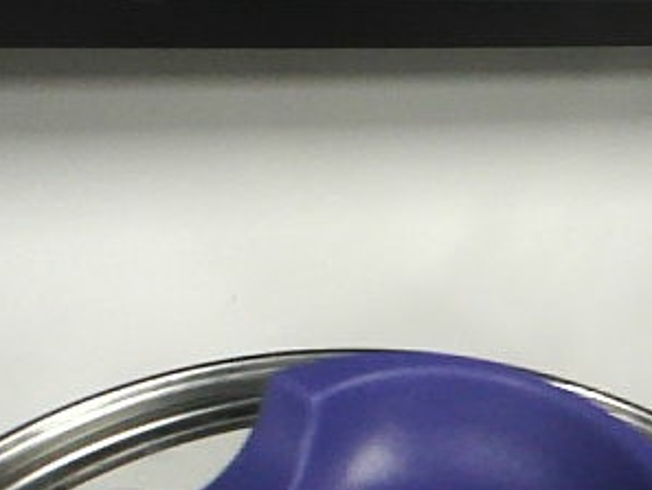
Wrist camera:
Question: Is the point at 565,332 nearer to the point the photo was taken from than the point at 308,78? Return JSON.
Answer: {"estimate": false}

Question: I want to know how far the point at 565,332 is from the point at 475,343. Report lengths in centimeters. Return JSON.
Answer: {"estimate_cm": 4}

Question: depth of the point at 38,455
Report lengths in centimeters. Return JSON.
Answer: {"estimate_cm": 16}

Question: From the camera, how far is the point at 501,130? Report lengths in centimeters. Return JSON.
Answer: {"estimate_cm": 43}

